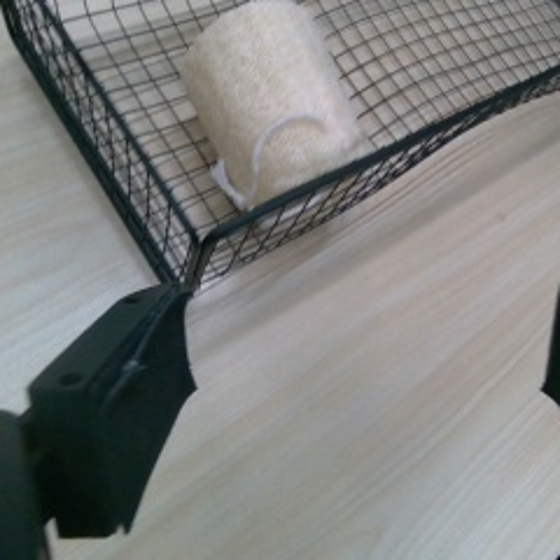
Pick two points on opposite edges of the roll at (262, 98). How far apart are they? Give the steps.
Real size ≈ 5.9 cm
Endpoints: (203, 125), (335, 67)
Apparent size = √((335 - 203)² + (125 - 67)²) = 144 px
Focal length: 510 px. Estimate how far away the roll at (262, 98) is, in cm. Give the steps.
Distance = focal length × real size / apparent size = 510 × 5.9 / 144 = 20.9 cm
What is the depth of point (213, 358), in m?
0.219
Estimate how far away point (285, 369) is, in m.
0.228
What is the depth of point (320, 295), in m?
0.244
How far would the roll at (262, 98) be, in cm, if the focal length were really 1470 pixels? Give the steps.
Distance = focal length × real size / apparent size = 1470 × 5.9 / 144 = 60.2 cm
